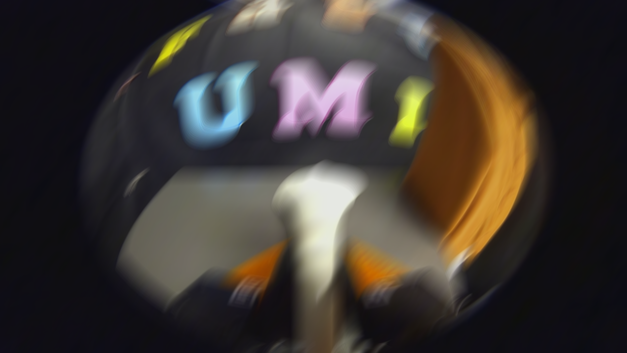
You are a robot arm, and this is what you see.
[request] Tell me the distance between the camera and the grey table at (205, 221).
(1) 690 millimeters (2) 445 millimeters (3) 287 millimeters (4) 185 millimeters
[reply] 4
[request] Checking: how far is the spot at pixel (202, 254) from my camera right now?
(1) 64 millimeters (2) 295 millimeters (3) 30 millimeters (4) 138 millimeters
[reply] 4
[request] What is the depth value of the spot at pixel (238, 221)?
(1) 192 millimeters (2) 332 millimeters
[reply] 1
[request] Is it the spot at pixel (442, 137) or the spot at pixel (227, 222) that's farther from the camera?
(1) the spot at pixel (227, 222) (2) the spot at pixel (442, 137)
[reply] 1
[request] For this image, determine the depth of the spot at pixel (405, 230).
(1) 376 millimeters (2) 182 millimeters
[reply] 2
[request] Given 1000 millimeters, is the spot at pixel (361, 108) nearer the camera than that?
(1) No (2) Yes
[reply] 2
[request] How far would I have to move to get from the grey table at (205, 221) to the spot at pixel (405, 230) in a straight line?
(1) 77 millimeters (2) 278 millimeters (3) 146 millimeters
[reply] 2
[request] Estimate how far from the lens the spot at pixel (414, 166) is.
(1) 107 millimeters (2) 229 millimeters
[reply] 2
